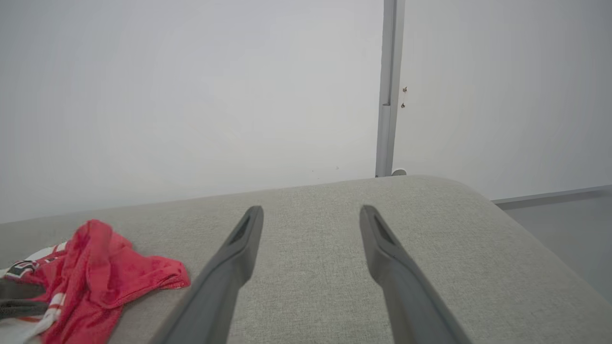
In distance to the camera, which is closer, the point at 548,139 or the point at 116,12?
the point at 116,12

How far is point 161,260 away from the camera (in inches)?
10.67

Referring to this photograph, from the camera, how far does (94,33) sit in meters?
0.443

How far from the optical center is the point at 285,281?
0.845 feet

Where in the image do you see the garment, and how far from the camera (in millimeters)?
[104,273], 224 millimeters

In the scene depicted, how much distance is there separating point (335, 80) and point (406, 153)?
0.318 meters

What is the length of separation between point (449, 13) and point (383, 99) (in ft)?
0.792

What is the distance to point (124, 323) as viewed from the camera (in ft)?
0.752

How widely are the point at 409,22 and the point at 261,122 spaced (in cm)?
41.6

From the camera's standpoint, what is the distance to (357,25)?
490 millimetres

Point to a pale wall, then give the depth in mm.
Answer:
(191, 95), 512 mm

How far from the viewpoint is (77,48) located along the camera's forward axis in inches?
17.68

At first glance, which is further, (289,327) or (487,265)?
(487,265)

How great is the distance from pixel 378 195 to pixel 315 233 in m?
0.141

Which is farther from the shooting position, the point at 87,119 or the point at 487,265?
the point at 87,119

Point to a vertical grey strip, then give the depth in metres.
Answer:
(387, 85), 0.594 metres

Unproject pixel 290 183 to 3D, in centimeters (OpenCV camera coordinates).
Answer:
(-3.8, 3.0, 62.5)

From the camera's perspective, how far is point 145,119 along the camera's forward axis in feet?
1.709

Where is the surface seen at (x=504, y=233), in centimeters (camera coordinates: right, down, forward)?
(25.8, 8.0, 30.1)

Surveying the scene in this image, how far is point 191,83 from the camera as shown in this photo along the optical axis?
0.501 metres
